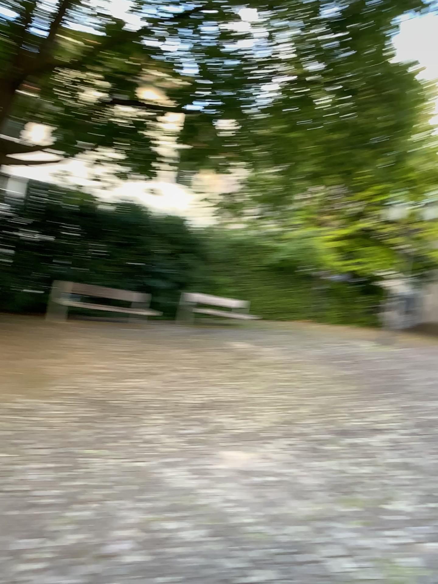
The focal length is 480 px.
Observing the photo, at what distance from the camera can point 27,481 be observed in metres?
2.73

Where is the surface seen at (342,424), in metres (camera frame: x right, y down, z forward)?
(1.17, 1.31, 4.56)

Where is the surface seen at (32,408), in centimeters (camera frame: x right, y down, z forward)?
(-155, 102, 402)

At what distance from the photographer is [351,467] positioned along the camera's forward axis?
3.57 meters

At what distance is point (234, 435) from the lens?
394cm

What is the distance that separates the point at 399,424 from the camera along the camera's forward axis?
15.7ft

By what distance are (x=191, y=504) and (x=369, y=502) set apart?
115 centimetres

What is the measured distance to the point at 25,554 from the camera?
205 centimetres

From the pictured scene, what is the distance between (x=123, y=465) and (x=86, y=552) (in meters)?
0.96

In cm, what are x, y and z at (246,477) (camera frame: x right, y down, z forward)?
(18, 125, 317)

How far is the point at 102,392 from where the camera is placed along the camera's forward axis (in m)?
4.66

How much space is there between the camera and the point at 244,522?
2.57 meters

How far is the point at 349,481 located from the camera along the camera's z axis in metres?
3.31

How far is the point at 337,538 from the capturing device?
2525 mm
